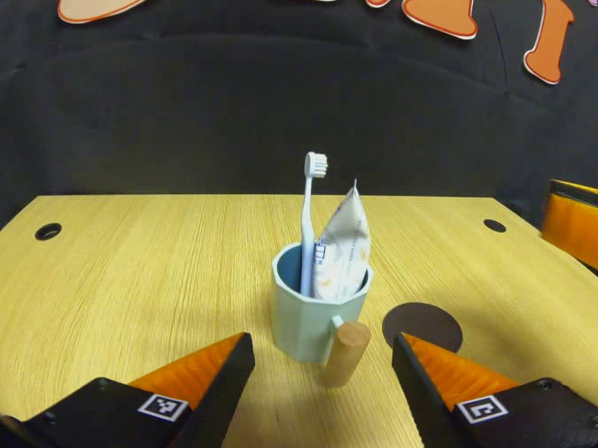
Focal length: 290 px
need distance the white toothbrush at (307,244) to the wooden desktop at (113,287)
About 25.5 centimeters.
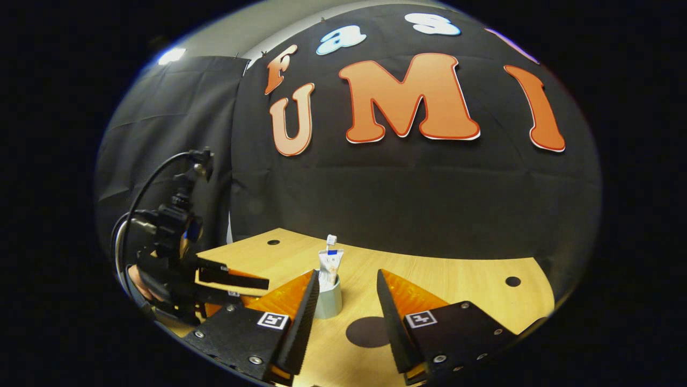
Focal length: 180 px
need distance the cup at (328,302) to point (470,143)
About 46.5 centimeters.
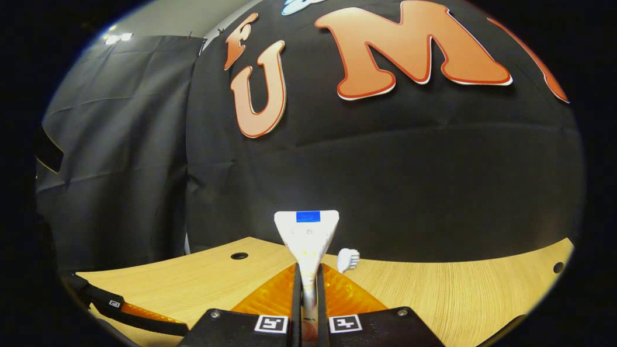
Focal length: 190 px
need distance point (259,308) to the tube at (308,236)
About 7.7 centimeters.
